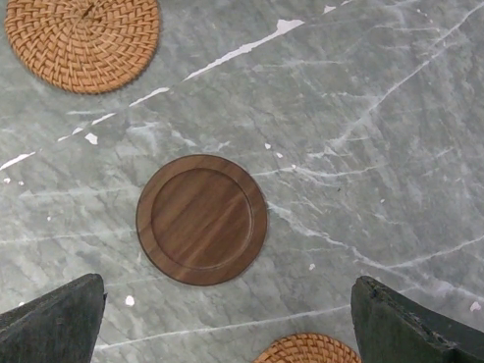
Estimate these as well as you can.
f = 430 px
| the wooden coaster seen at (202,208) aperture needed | 90 mm |
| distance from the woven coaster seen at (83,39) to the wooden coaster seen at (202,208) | 137 mm |
